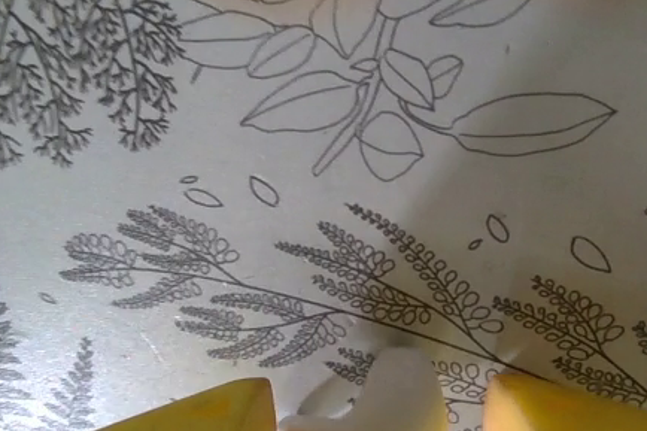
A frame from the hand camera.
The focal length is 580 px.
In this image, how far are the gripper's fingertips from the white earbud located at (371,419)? Roughly 13mm.
